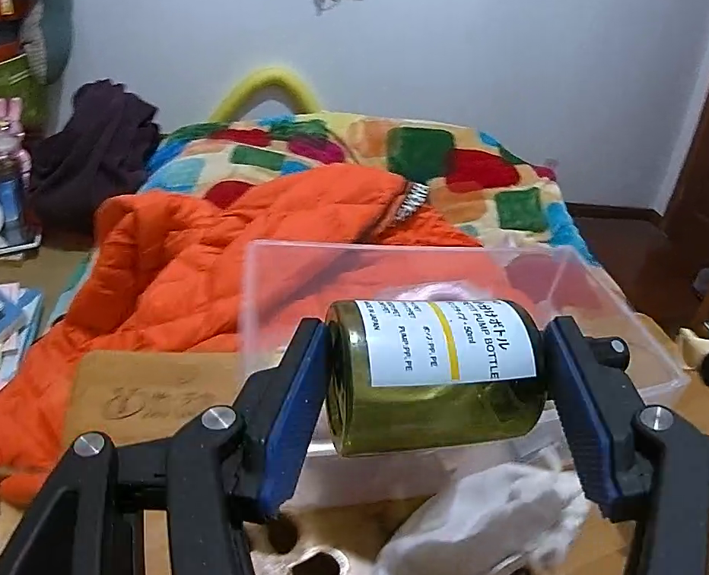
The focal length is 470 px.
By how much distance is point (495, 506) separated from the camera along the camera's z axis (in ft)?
0.58

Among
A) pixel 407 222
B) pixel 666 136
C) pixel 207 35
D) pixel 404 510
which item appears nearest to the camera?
pixel 404 510

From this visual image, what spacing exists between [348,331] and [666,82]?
2.57 meters

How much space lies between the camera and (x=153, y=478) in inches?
2.98

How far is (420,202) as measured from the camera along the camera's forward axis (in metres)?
0.52

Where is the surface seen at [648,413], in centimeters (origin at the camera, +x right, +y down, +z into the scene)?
(5.2, 2.6, 7.2)

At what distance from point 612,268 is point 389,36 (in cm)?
139.6

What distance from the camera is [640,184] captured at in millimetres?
2231

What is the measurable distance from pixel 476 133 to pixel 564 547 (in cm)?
104.7

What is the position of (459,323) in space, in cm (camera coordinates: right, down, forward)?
(2.6, 0.9, 11.4)

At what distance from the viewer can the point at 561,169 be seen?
210.3cm

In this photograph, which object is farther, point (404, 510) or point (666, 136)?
point (666, 136)

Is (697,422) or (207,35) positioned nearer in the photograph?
(697,422)

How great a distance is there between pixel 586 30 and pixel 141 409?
2.16 meters

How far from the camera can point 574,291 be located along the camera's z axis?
13.74 inches

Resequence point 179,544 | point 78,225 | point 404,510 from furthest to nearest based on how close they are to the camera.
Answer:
point 78,225, point 404,510, point 179,544

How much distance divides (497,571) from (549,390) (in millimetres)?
100

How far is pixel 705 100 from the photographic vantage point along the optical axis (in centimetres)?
180.8

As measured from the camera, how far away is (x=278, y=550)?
220 millimetres

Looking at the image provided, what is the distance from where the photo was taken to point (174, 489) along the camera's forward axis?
6.8 centimetres

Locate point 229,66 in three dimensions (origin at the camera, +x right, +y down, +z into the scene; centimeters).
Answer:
(-51.1, -81.7, 160.8)

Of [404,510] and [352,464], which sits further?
[404,510]

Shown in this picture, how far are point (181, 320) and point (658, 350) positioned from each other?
35.9cm
